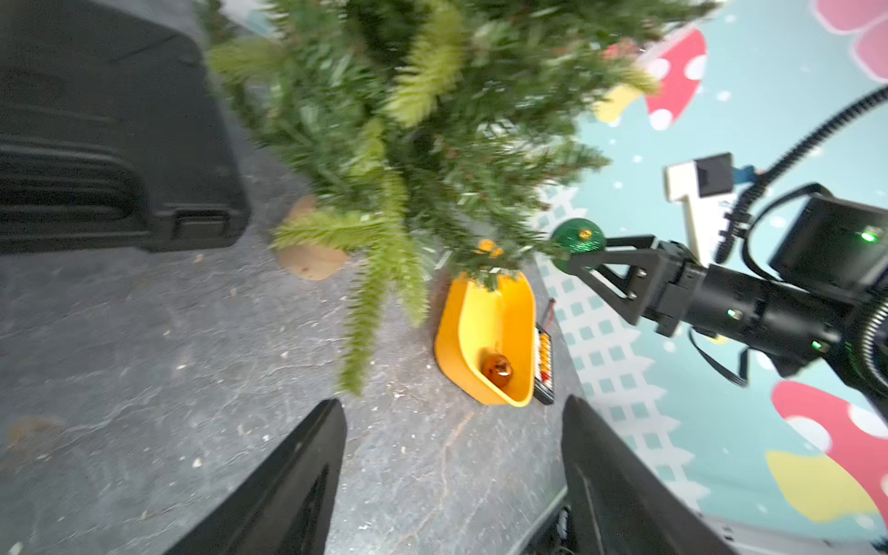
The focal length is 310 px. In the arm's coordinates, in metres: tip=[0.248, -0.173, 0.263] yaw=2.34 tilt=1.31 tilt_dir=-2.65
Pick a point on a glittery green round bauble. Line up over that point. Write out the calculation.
Glittery green round bauble: at (578, 234)
Where the gripper would land: (213, 513)
Error right in the image ≈ 0.177 m
Error up in the image ≈ 0.211 m
Image right, in the arm's axes = (cos(yaw), sin(yaw)) = (cos(2.34), sin(2.34)) = (-0.696, 0.718)
Image up, in the arm's axes = (-sin(yaw), cos(yaw)) = (-0.718, -0.696)
Move = error right · image right + error up · image up = 0.177 · (-0.696, 0.718) + 0.211 · (-0.718, -0.696) = (-0.275, -0.020) m
Target = tip + move = (0.248, -0.173) + (-0.275, -0.020) = (-0.027, -0.193) m
Distance to move = √((-0.275)² + (-0.020)²) = 0.276 m
Lined up before the move (within 0.02 m)? 0.276 ≥ 0.02, so no
